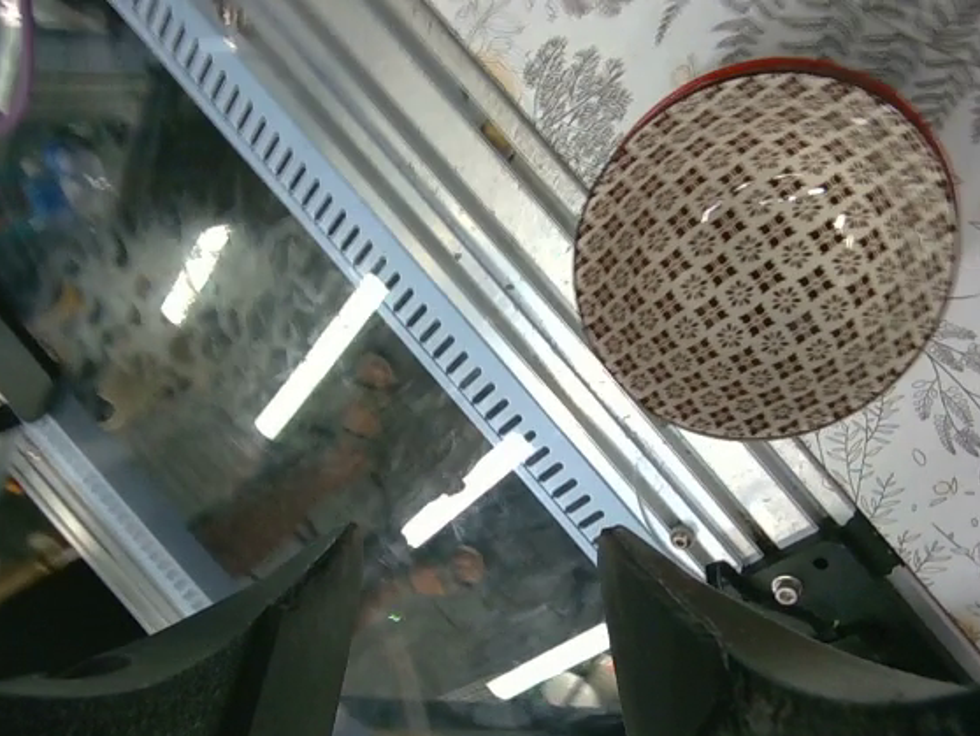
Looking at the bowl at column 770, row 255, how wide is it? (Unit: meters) 0.116 metres.
